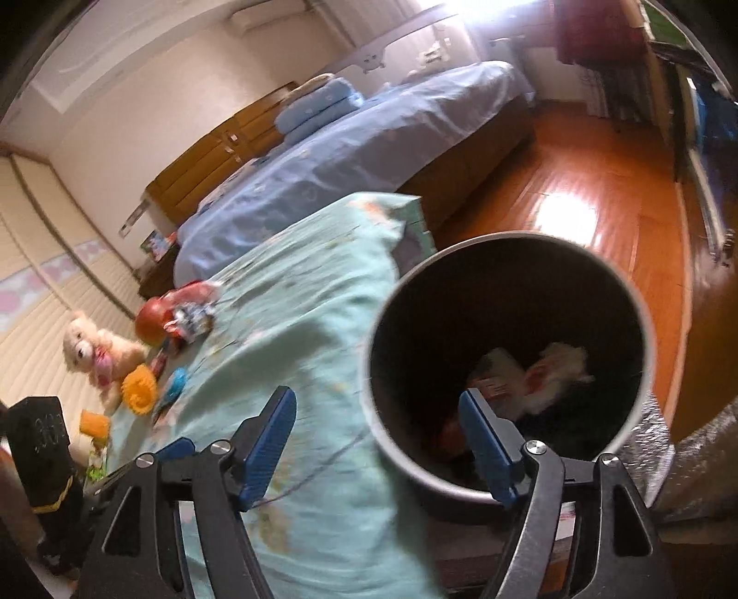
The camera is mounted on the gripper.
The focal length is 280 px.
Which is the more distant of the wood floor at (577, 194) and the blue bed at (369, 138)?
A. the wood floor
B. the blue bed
A
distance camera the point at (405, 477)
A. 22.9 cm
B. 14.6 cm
B
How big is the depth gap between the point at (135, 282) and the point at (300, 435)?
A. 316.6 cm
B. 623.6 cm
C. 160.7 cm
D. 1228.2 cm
C
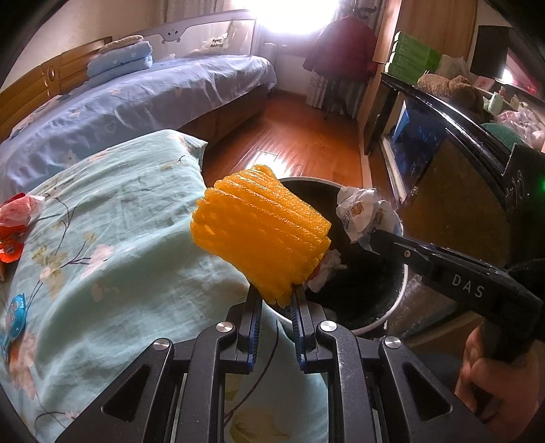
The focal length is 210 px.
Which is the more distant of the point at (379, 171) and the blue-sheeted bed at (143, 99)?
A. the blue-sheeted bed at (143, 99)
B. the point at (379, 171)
B
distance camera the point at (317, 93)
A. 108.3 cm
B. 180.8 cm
B
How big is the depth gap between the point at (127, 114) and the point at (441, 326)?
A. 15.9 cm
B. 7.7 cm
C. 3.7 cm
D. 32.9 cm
A
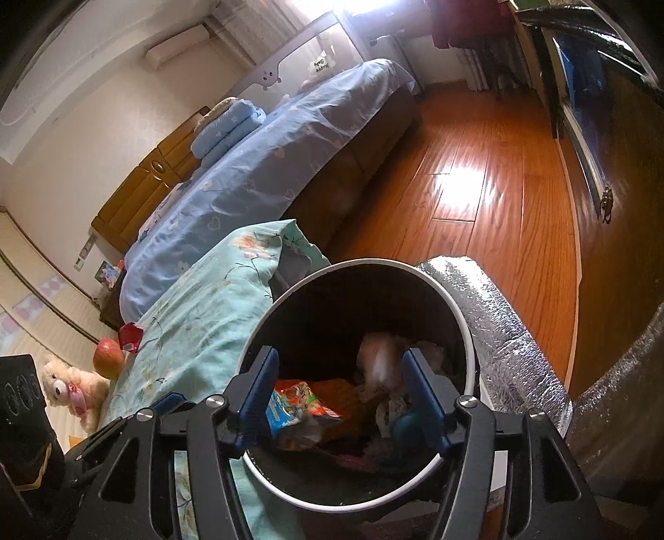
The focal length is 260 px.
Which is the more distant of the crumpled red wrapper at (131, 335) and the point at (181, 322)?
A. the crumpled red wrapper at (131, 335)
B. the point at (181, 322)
A
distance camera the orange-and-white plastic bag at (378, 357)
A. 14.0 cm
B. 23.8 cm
B
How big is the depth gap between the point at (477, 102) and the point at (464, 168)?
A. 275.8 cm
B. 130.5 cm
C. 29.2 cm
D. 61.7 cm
C
